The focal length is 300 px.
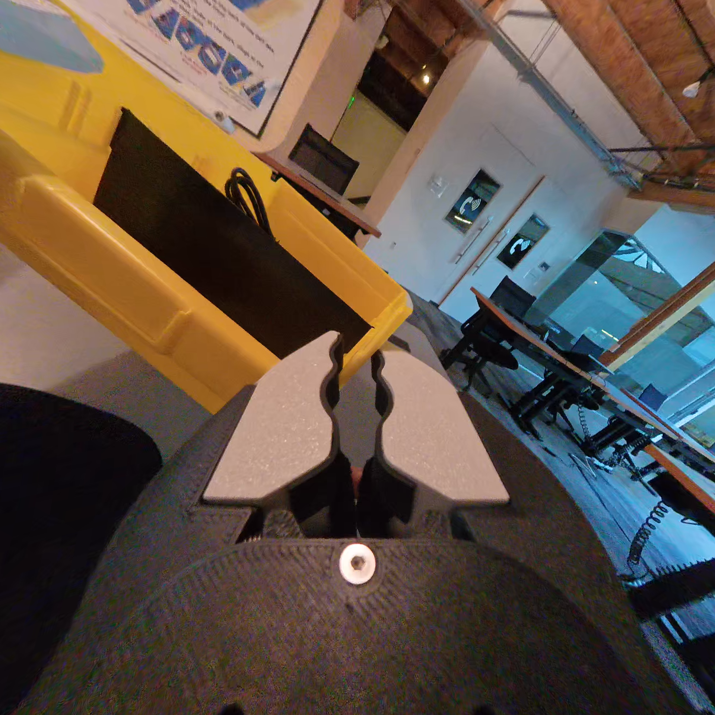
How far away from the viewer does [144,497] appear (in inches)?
2.50

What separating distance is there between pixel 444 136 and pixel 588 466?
4.333 metres

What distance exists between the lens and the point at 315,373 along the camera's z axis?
10.1 cm

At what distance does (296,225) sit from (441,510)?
1.206ft

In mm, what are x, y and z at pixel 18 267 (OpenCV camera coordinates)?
(-268, -71, 237)

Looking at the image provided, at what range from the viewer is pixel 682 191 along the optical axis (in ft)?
12.498

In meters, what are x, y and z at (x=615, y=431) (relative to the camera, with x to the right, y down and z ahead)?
(2.813, 0.806, 3.272)

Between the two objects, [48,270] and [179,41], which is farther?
[179,41]

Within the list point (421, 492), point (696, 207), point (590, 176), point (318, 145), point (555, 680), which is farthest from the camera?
point (590, 176)

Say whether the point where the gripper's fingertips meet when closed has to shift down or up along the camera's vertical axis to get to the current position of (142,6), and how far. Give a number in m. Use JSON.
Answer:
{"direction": "up", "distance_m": 0.405}

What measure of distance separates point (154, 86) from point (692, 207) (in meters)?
5.743

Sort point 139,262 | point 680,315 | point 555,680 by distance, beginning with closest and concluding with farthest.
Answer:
point 555,680 < point 139,262 < point 680,315

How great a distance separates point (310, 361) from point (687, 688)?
251.6 centimetres

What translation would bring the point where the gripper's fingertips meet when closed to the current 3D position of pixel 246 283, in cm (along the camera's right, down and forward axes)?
(-7.0, -3.9, 4.5)

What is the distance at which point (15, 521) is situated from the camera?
0.399 feet

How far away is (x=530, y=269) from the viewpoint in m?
4.983

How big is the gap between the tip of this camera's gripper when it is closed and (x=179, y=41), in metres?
0.493

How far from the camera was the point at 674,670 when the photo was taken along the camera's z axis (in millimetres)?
1442

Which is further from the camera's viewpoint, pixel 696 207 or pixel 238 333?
pixel 696 207

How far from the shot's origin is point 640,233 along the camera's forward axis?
4.185 metres

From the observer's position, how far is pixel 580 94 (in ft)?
12.185

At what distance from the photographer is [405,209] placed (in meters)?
4.404

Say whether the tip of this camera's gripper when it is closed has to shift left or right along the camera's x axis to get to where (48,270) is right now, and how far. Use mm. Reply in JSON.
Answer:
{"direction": "left", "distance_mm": 125}

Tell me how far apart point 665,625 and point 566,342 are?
406.2cm

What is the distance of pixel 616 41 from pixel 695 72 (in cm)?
80.4

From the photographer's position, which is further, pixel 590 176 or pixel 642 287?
pixel 642 287

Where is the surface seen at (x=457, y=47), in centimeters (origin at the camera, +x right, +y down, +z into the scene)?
(155.9, -480.9, 465.9)
